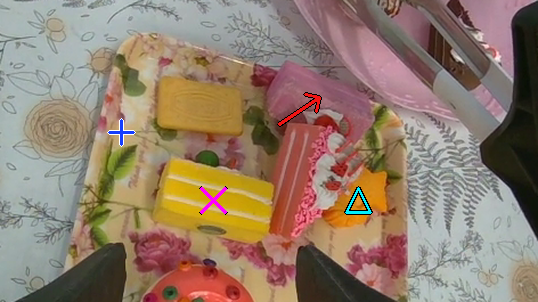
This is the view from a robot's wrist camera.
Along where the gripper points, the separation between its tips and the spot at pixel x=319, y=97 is 0.165 metres.
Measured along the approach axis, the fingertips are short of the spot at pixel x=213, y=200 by 0.093 metres.
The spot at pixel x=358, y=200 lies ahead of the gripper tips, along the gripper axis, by 0.123 metres.
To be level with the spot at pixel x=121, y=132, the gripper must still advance 0.141 metres.
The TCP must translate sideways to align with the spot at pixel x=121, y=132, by 0.058 metres left.
